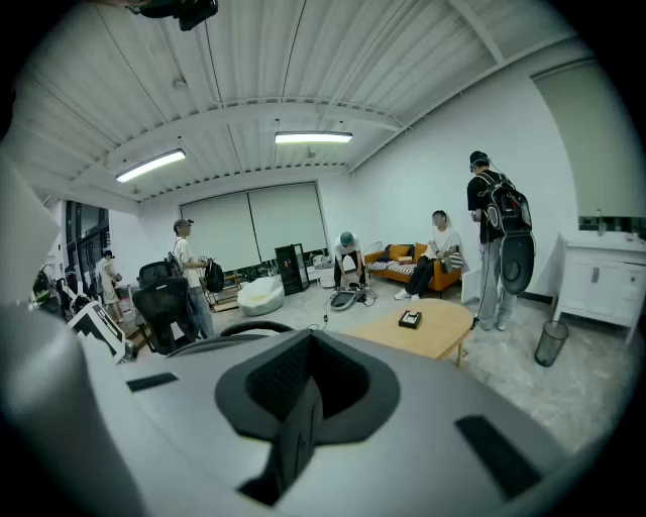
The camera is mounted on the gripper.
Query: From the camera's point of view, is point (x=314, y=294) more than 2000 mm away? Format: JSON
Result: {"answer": true}
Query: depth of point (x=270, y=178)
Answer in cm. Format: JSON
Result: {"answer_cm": 294.2}
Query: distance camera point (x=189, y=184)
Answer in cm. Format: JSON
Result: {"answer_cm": 237.8}
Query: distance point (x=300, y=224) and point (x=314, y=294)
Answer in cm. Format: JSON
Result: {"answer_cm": 161.1}
